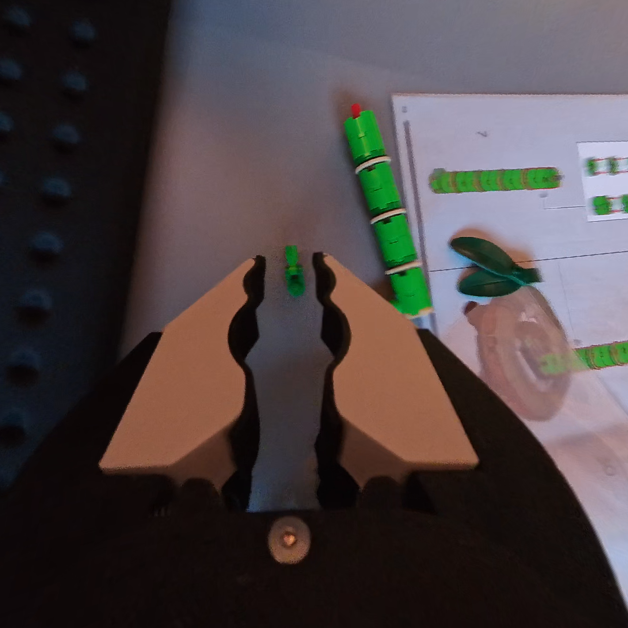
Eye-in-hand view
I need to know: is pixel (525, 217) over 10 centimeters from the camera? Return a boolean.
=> true
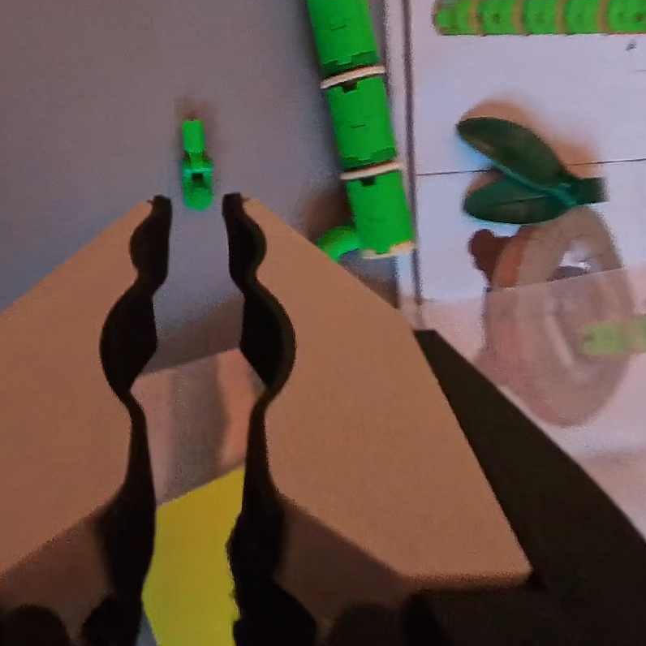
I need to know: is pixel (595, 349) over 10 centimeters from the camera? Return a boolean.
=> true
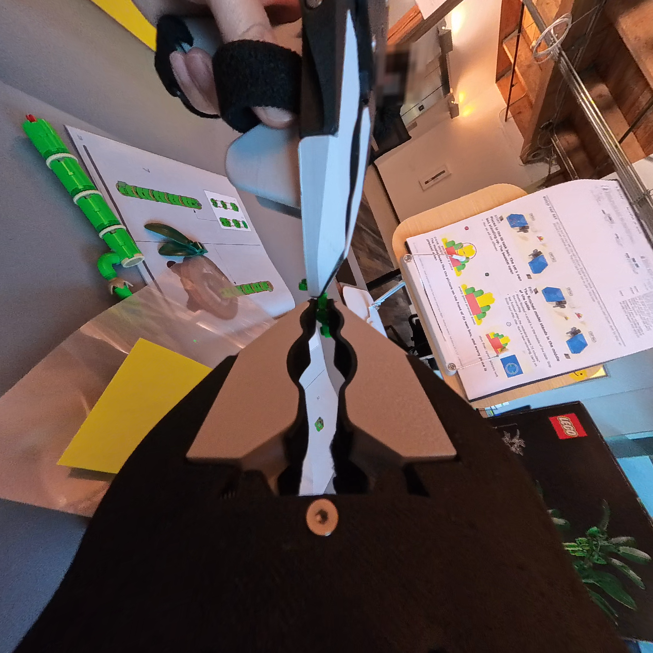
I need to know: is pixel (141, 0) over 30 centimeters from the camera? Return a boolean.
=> false
